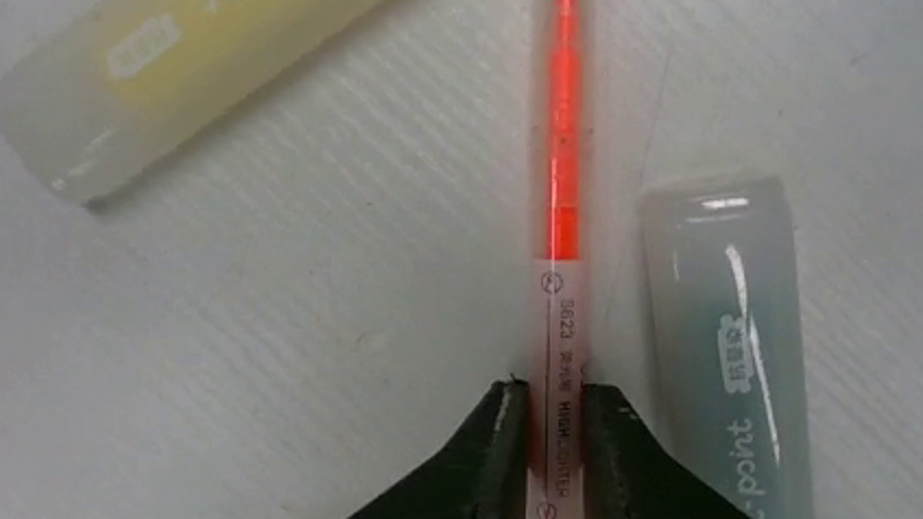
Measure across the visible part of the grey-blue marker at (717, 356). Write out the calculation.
True size ≈ 2.3 cm
Opposite edges: (657, 362), (802, 349)
Size in the image = √((802 - 657)² + (362 - 349)²) = 146 px
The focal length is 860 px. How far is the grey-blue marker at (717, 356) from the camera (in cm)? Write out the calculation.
Depth = focal length × true size / size in the image = 860 × 2.3 / 146 = 13.5 cm
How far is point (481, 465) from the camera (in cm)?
10.4
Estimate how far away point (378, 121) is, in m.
0.14
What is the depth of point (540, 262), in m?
0.14
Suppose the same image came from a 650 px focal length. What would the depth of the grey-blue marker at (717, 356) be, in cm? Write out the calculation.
Depth = focal length × true size / size in the image = 650 × 2.3 / 146 = 10.2 cm
